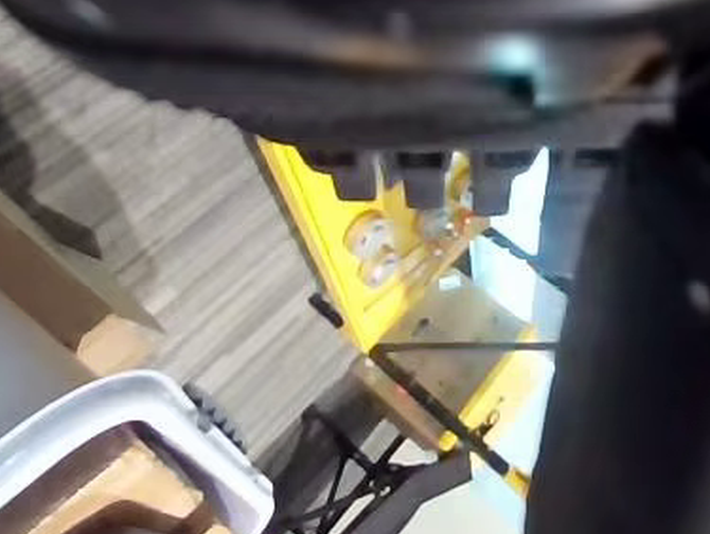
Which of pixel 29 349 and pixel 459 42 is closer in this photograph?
pixel 459 42

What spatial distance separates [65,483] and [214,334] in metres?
1.05

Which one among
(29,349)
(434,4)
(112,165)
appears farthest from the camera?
(112,165)

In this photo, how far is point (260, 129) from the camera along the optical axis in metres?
0.08

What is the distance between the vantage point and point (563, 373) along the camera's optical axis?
0.06m

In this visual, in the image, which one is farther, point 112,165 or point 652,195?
point 112,165

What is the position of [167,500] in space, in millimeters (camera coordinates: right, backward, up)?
(-141, -470, -181)

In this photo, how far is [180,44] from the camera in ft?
0.17

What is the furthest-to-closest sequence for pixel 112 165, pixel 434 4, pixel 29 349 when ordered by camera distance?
pixel 112 165 → pixel 29 349 → pixel 434 4

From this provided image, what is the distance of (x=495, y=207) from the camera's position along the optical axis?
0.11 meters

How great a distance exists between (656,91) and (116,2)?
0.05 m

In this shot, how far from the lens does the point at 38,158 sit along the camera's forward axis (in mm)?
871

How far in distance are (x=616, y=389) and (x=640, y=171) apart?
2.1 centimetres

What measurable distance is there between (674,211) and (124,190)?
3.443ft

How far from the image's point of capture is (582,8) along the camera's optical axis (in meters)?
0.04

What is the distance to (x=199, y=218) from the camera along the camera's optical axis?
3.871 ft

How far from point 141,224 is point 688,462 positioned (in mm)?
1108

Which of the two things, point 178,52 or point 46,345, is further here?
point 46,345

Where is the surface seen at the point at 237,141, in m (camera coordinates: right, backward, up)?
(-0.218, -1.127, 0.239)

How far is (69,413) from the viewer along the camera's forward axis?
1.286ft

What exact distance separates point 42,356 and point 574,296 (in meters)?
0.45

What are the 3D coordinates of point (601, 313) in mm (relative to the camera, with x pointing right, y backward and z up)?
(24, -53, -5)

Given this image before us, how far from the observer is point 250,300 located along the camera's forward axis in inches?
58.14
